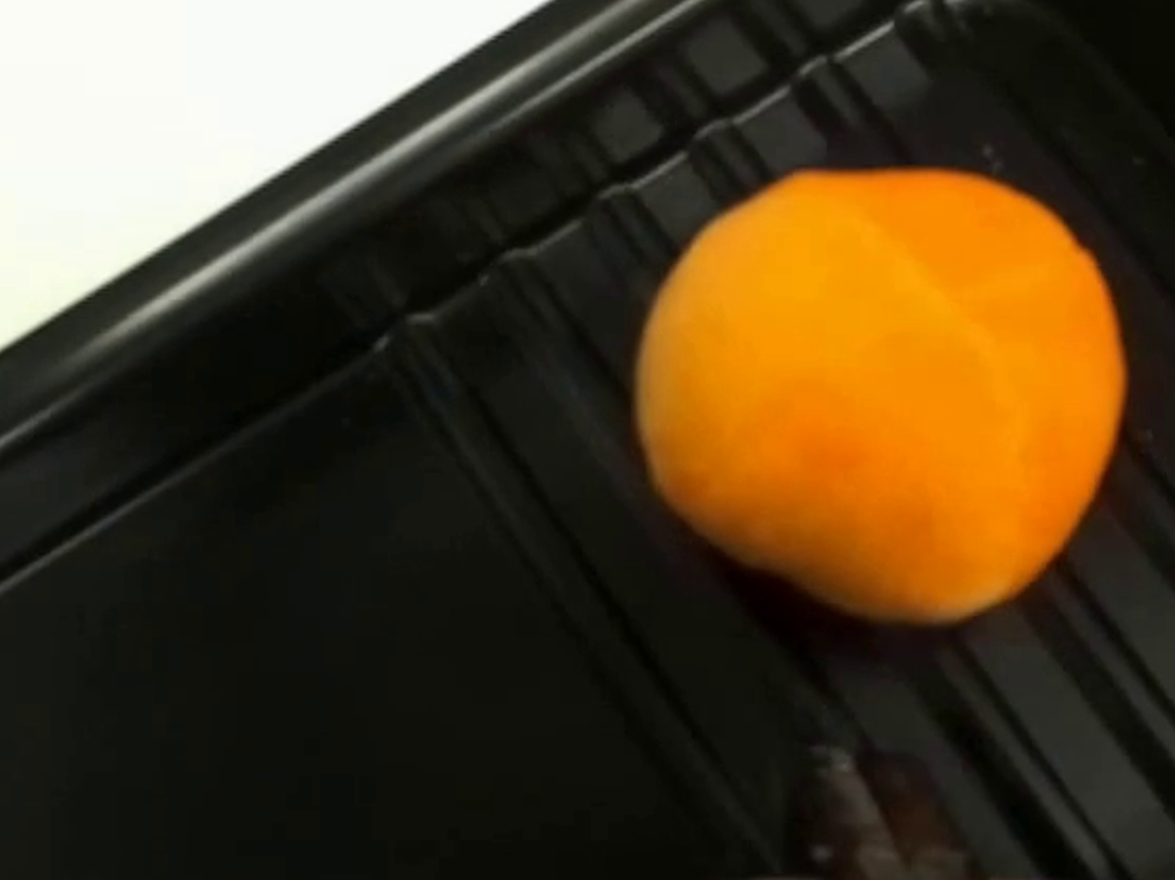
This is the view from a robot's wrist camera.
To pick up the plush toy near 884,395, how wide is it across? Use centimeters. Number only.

5.7

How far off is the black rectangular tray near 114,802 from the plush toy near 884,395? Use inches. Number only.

4.6

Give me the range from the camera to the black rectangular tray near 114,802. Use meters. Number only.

0.213

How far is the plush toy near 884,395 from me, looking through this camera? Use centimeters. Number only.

16.8

